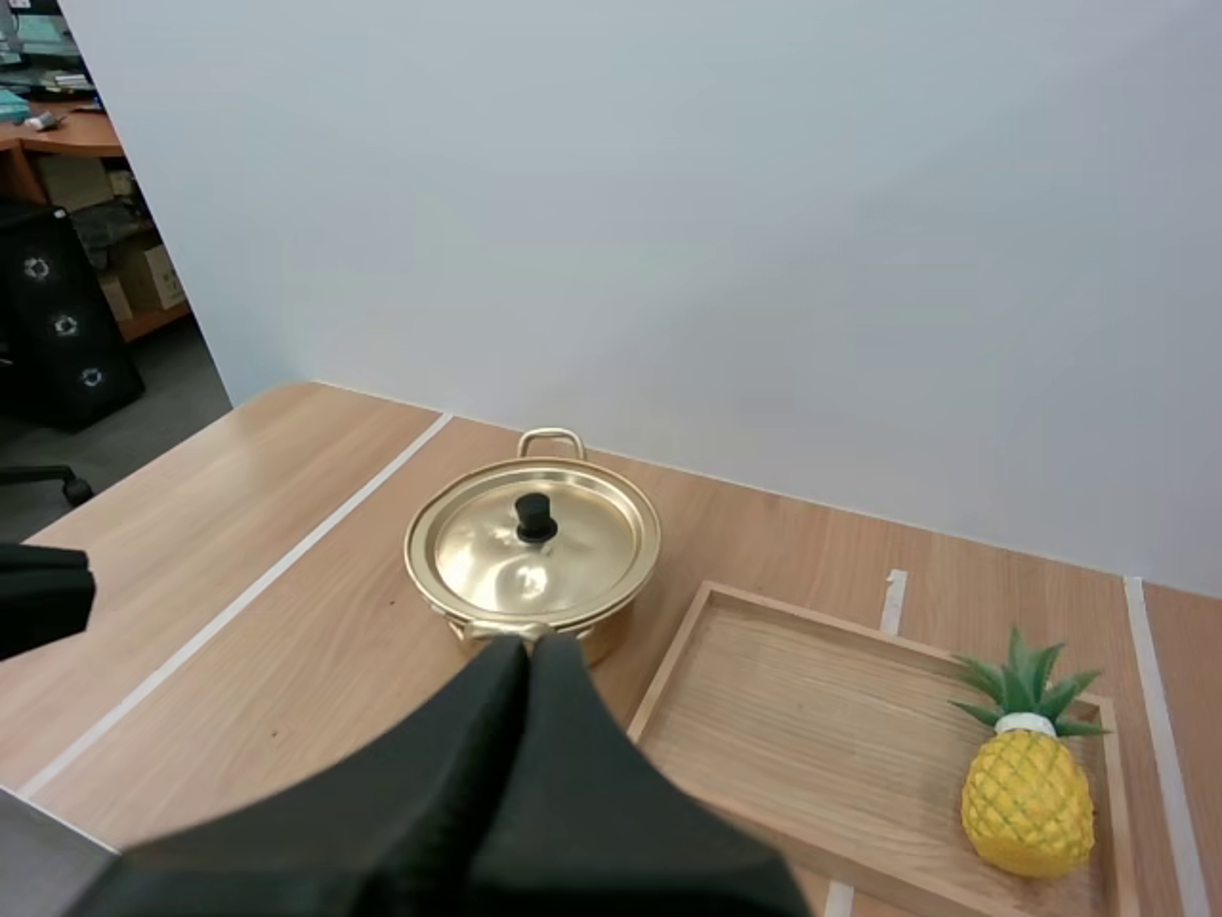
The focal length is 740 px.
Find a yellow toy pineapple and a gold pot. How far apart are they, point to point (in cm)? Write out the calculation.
Yellow toy pineapple: pixel (1028, 812), depth ≈ 34.6 cm
Gold pot: pixel (541, 545), depth ≈ 48.2 cm
Offset across the image ≈ 26.9 cm
Depth offset = 48.2 - 34.6 = 13.6 cm
Straight-line distance = √(offset across the image² + depth offset²) = √(26.9² + 13.6²) = 30.1 cm
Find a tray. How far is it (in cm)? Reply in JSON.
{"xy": [804, 721], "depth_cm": 45.2}
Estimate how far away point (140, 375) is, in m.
2.300
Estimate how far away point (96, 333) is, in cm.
203.0
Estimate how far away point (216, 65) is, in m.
0.619
